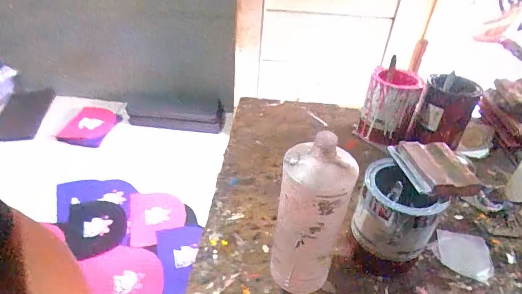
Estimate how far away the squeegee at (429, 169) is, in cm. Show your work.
Opposite edges: (387, 147), (482, 187)
True size ≈ 14.1 cm
Apparent size = √((482 - 387)² + (187 - 147)²) = 103 px
Focal length ≈ 360 px
Distance from the camera = focal length × true size / apparent size = 360 × 14.1 / 103 = 49.3 cm
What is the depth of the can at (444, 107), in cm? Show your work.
Opposite edges: (452, 73), (424, 144)
True size ≈ 16.8 cm
Apparent size = √((452 - 424)² + (144 - 73)²) = 76 px
Distance from the camera = focal length × true size / apparent size = 360 × 16.8 / 76 = 79.6 cm
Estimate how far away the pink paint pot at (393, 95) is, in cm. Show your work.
Opposite edges: (396, 56), (363, 139)
True size ≈ 19.9 cm
Apparent size = √((396 - 363)² + (139 - 56)²) = 89 px
Distance from the camera = focal length × true size / apparent size = 360 × 19.9 / 89 = 80.5 cm
